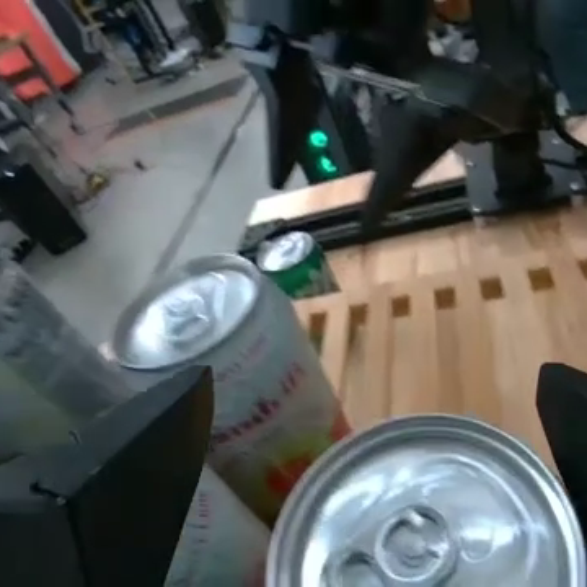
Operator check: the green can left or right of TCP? left
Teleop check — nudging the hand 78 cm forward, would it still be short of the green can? no
